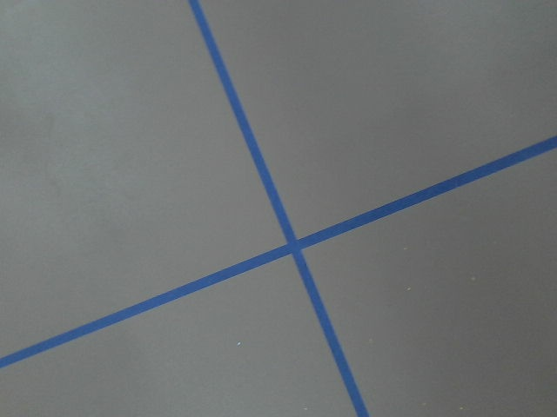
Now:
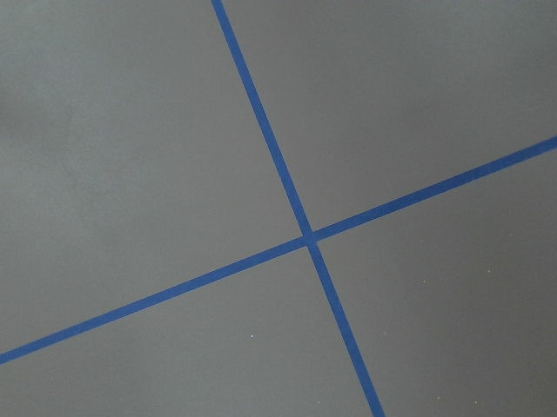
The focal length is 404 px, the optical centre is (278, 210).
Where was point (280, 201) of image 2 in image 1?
[265, 210]
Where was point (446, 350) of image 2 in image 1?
[430, 356]
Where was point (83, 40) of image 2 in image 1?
[62, 46]
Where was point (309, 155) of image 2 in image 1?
[293, 162]
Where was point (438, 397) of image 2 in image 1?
[422, 402]
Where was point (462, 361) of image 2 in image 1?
[446, 367]
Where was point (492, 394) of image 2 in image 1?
[475, 399]
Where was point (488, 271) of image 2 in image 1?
[472, 278]
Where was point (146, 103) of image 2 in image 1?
[128, 111]
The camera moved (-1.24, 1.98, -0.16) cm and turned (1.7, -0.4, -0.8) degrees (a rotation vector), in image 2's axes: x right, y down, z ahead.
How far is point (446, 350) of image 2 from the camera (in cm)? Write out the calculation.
In image 1: (430, 356)
Lens distortion: small
Without the rotation = (430, 356) rotated by (-1.7, 0.4, 0.8) degrees = (433, 372)
Disparity in y = 372 - 350 = 22 px
Pixels from centre = 372 - 210 = 162 px
Depth = (focal length * move down - pixels from centre * move ahead) / disparity = (404 * 1.98 - 162 * (-0.16)) / 22 = (799.92 - (-25.92)) / 22 = 825.84 / 22 = 37.5 cm
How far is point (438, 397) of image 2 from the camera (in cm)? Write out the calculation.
In image 1: (422, 402)
Lens distortion: small
Without the rotation = (422, 402) rotated by (-1.7, 0.4, 0.8) degrees = (425, 419)
Disparity in y = 419 - 397 = 22 px
Pixels from centre = 419 - 210 = 209 px
Depth = (focal length * move down - pixels from centre * move ahead) / disparity = (404 * 1.98 - 209 * (-0.16)) / 22 = (799.92 - (-33.44)) / 22 = 833.36 / 22 = 37.9 cm
